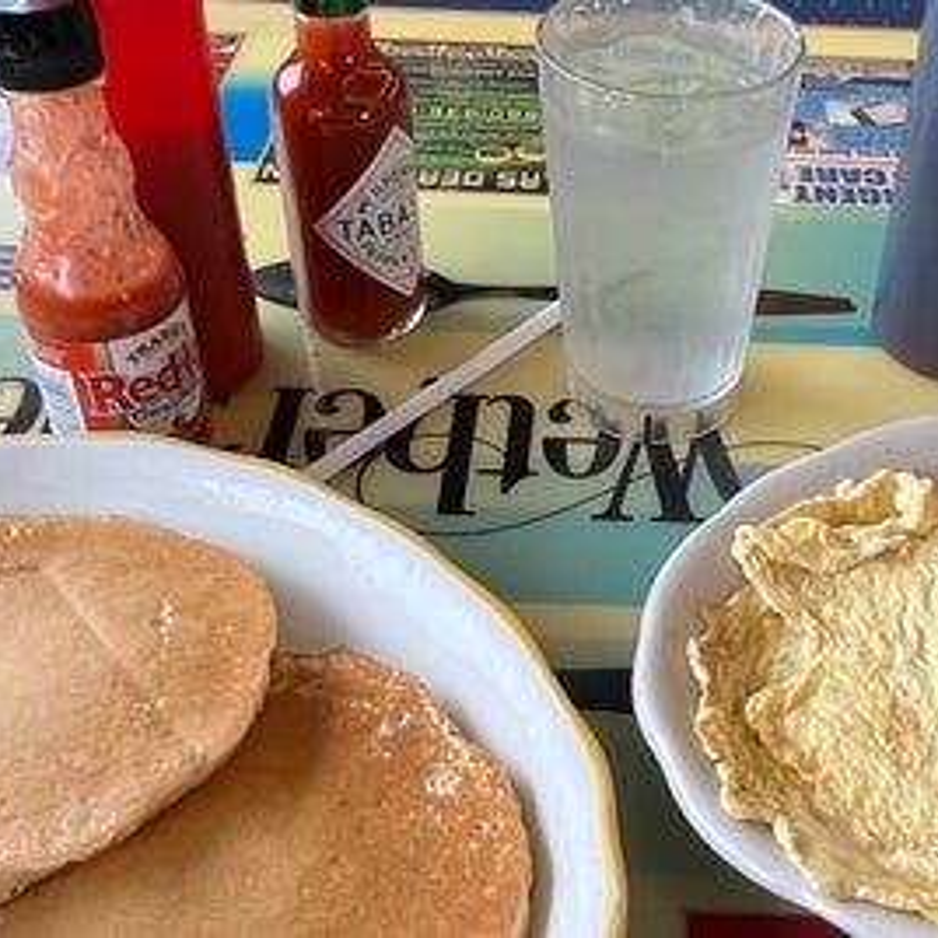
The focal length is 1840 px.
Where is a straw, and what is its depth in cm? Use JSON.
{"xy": [435, 393], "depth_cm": 61.7}
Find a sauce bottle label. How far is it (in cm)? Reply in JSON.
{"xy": [124, 379], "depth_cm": 53.2}
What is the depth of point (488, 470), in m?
0.592
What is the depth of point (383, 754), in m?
0.468
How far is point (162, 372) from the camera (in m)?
0.538
